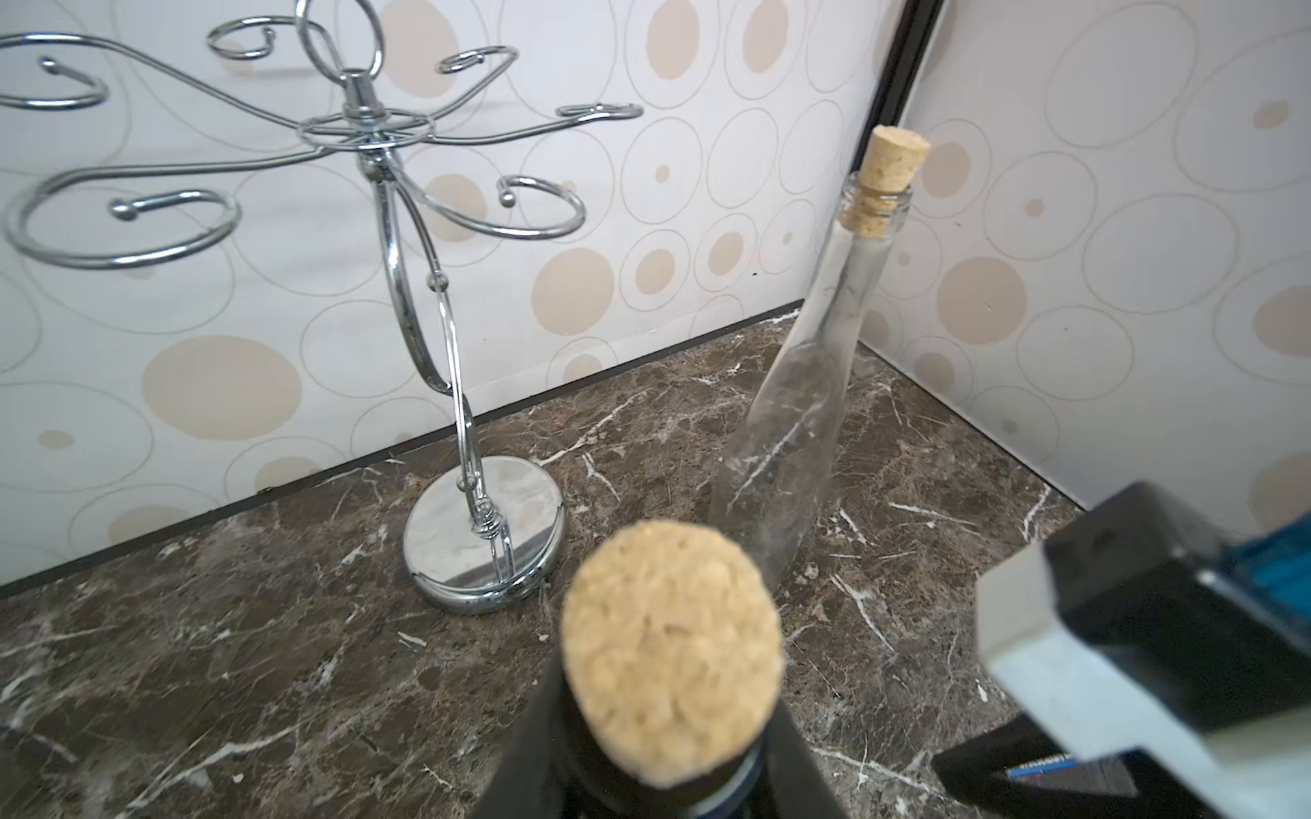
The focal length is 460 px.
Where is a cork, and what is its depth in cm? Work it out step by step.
Position in the image: (671, 633)
Edge pixels: (572, 692), (772, 602)
Size in pixels = sqrt((772 - 572)^2 + (692 - 602)^2) = 219 px
Real size ≈ 3.1 cm
Distance from the camera = focal length * real size / size in pixels = 460 * 3.1 / 219 = 6.5 cm
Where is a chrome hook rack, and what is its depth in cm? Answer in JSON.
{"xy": [453, 555], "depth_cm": 39.1}
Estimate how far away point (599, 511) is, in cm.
45.3
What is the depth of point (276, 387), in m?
0.426
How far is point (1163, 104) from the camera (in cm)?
40.2
